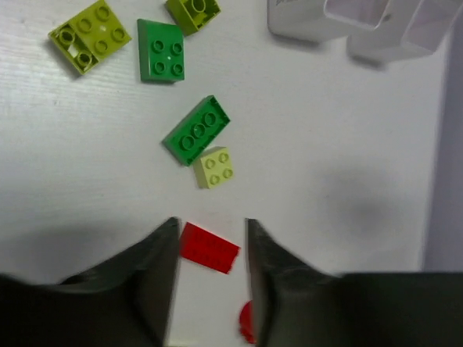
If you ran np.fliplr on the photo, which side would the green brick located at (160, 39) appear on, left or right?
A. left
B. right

B

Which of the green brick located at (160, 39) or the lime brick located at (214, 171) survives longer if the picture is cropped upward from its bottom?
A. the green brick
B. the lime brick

A

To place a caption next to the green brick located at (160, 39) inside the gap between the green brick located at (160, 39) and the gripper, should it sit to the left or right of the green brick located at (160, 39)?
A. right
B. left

A

